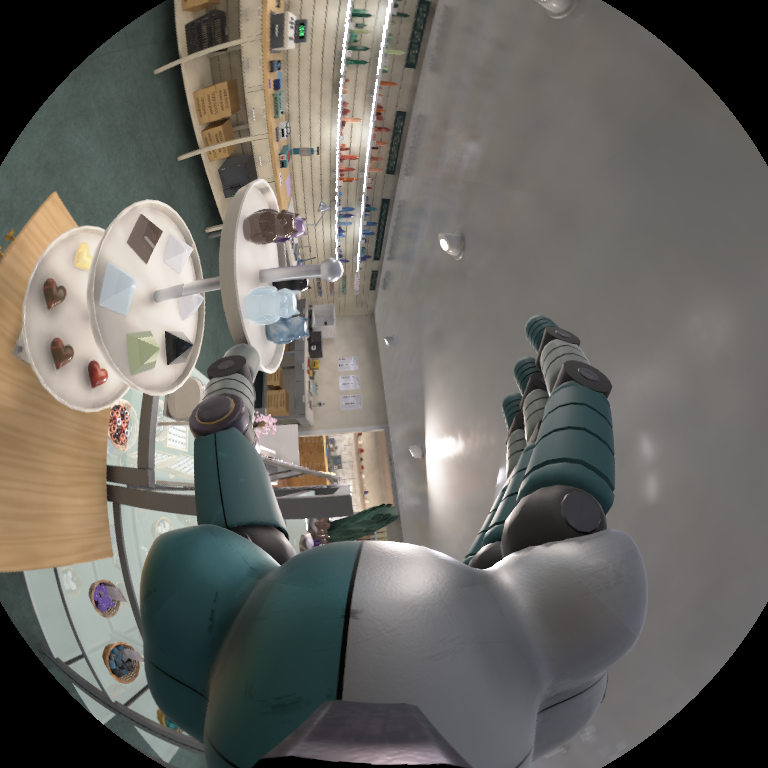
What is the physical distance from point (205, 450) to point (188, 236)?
37.5cm

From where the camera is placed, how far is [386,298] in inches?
146.89

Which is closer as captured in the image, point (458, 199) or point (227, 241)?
point (227, 241)

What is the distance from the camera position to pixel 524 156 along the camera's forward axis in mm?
665

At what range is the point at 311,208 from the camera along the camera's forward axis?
2.64m

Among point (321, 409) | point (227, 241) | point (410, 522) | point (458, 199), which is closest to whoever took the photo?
point (227, 241)

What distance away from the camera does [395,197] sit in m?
2.65

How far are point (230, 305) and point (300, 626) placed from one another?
204 millimetres

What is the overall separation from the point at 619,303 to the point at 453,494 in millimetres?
1617

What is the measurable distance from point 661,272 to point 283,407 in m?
4.05

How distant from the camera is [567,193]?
55.2 centimetres

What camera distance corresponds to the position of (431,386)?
6.962 feet

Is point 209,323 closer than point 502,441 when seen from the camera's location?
No

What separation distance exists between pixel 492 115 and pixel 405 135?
1.74 metres

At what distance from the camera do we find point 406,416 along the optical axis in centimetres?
305.3

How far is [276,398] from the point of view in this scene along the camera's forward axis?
3.76 metres

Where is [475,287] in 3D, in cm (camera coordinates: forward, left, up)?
(127.7, -48.0, 50.6)

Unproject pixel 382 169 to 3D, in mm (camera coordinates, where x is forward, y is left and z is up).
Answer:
(2202, 16, 2295)

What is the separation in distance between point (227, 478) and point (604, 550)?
0.12 metres

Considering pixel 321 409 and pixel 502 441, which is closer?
pixel 502 441

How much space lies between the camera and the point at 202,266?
2.06 metres

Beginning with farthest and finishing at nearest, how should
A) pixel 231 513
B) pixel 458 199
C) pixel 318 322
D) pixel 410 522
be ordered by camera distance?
pixel 318 322 → pixel 410 522 → pixel 458 199 → pixel 231 513

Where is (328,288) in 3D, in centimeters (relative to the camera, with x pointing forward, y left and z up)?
(414.7, 91.8, 158.0)
